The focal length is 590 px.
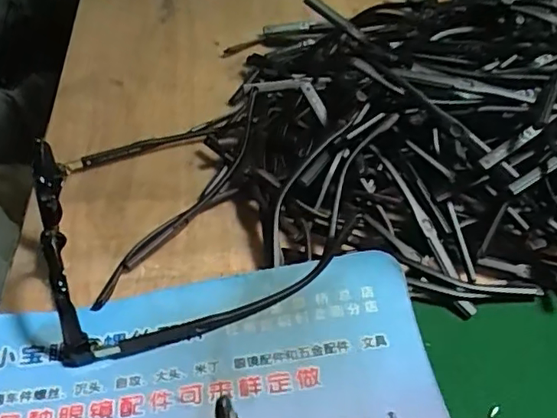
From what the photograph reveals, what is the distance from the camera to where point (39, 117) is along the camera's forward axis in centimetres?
107.0

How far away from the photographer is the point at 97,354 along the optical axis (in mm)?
274

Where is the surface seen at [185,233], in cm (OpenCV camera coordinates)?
(-5.3, 1.4, 33.2)

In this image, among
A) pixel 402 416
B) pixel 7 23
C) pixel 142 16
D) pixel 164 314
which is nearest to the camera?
pixel 402 416

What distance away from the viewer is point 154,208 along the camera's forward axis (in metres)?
0.349

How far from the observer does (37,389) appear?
26.6 centimetres

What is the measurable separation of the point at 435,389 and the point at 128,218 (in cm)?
19.5

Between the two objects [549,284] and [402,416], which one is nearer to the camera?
[402,416]

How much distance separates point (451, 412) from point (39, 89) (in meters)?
1.003

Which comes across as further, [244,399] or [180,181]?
[180,181]

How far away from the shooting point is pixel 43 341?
0.284 meters

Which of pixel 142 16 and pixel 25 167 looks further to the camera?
pixel 25 167

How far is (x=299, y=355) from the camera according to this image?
277mm

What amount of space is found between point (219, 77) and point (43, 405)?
264mm

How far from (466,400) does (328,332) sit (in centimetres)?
6.8

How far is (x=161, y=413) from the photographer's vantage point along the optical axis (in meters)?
0.259

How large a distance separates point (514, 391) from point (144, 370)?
16.9cm

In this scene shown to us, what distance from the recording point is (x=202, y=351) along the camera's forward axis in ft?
0.917

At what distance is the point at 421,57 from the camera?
368 mm

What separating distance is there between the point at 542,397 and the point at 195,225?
198 mm

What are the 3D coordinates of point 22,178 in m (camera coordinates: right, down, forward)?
(-0.439, -0.052, 1.006)

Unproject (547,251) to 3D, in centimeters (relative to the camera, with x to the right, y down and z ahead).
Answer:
(13.8, 2.2, 30.2)

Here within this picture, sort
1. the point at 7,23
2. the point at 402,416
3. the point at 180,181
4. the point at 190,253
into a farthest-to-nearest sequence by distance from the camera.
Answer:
the point at 7,23, the point at 180,181, the point at 190,253, the point at 402,416
